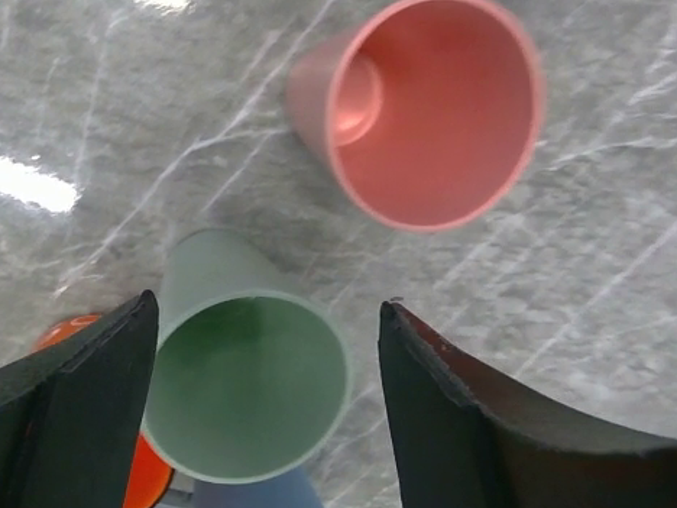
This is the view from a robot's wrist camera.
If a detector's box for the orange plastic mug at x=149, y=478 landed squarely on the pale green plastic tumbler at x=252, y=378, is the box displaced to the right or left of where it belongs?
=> Right.
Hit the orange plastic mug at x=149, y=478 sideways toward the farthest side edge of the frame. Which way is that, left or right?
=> Right.
